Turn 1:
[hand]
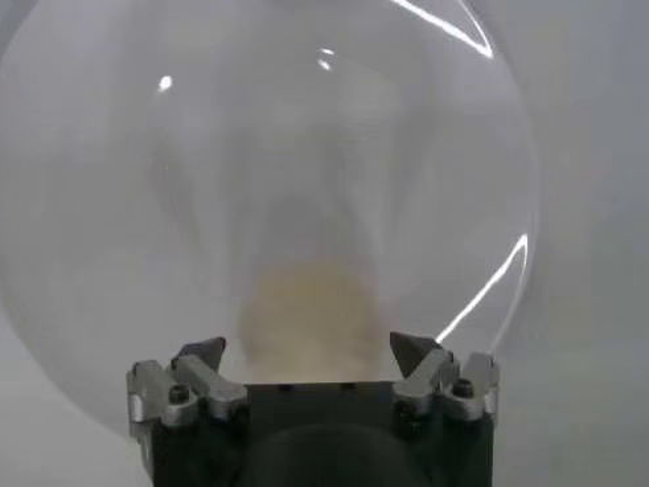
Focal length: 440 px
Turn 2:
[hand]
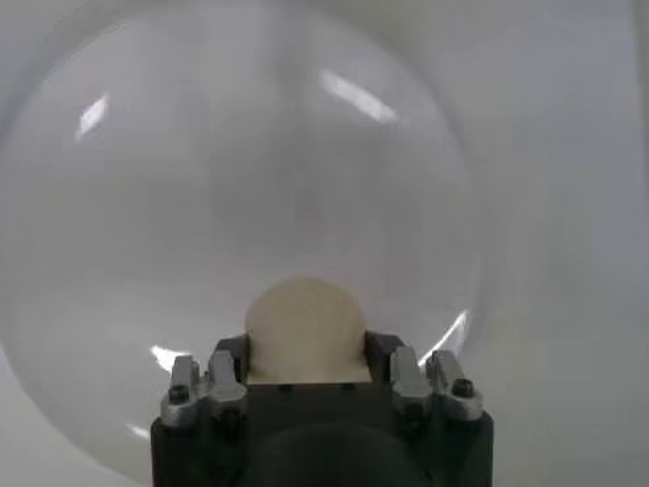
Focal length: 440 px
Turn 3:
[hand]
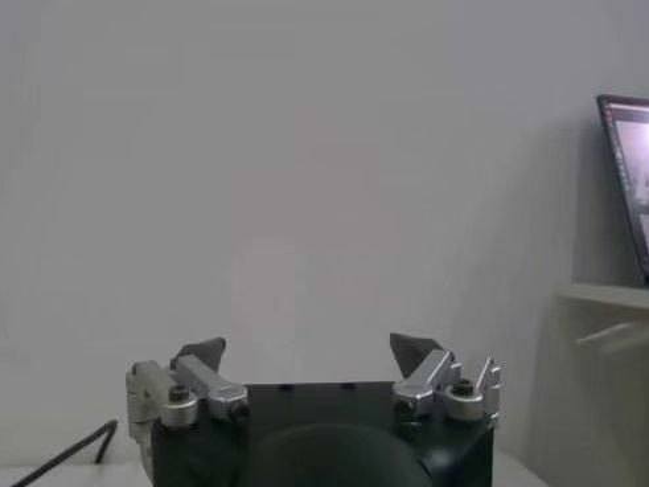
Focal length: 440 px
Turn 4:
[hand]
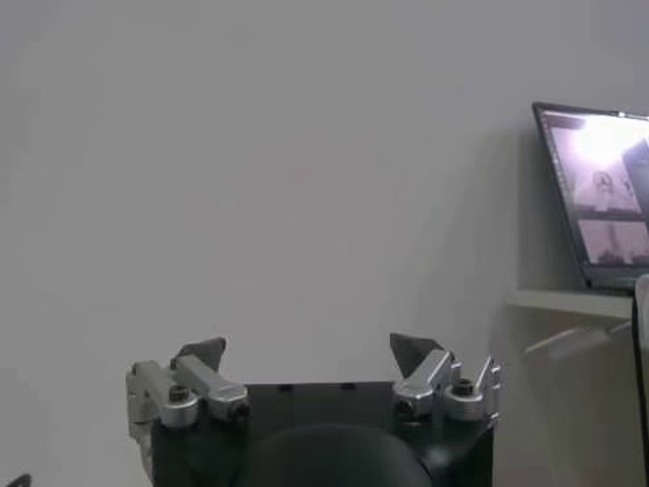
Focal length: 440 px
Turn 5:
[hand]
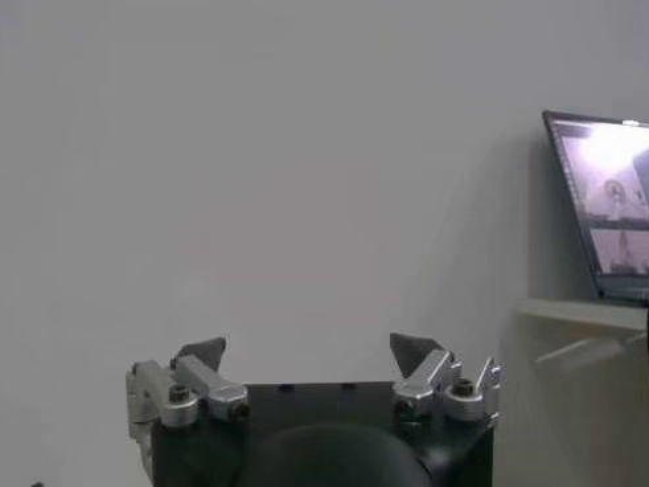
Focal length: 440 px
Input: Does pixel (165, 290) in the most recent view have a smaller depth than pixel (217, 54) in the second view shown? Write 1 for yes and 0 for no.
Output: 0
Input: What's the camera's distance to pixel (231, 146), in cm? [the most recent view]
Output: 51.8 cm.
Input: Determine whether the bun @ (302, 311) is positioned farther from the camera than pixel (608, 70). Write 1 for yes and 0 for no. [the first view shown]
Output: 0
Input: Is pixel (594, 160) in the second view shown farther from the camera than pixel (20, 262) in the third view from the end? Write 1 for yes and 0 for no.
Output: 0
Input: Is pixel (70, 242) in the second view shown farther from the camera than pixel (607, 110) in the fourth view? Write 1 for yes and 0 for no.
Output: 0
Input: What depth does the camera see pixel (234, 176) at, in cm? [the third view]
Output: 53.9 cm.
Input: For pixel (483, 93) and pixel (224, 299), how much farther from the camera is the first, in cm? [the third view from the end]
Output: 9.6 cm.
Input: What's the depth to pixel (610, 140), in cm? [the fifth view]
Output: 66.5 cm.
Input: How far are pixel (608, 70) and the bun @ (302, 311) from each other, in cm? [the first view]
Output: 26.4 cm.
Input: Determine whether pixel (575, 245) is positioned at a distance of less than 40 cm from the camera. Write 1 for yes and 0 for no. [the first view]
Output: 1
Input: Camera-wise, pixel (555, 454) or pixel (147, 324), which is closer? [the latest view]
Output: Pixel (147, 324).
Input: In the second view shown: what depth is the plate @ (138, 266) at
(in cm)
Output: 28.1 cm.
